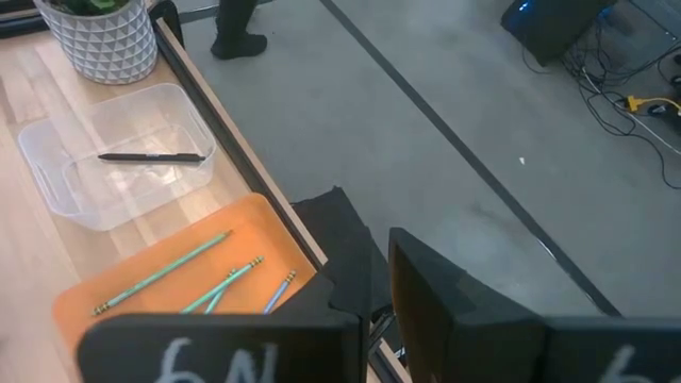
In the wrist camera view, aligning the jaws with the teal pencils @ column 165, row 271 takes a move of 23.6 centimeters left and 20.0 centimeters down.
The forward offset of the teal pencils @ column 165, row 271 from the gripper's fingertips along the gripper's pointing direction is 28.1 centimeters.
